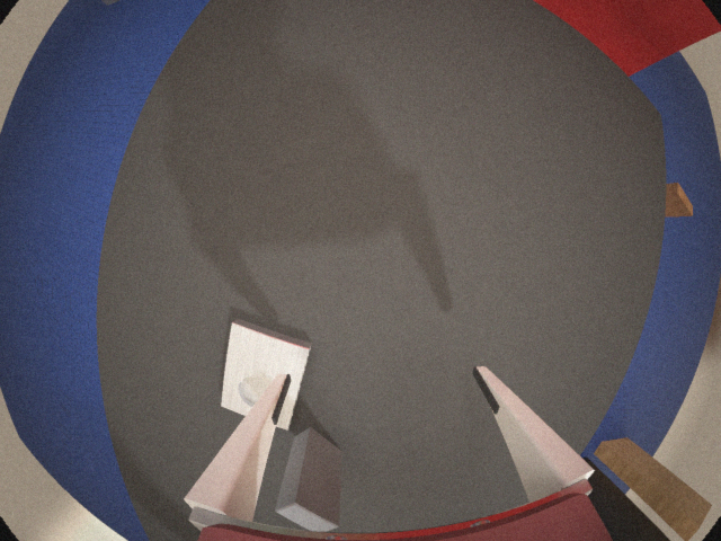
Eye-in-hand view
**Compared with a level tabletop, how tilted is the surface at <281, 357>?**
0°

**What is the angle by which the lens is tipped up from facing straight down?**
6°

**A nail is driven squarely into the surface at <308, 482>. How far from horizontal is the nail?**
0°

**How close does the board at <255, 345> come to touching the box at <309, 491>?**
1.1 centimeters

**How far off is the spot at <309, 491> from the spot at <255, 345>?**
9.0 centimeters

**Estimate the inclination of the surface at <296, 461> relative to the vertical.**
0°

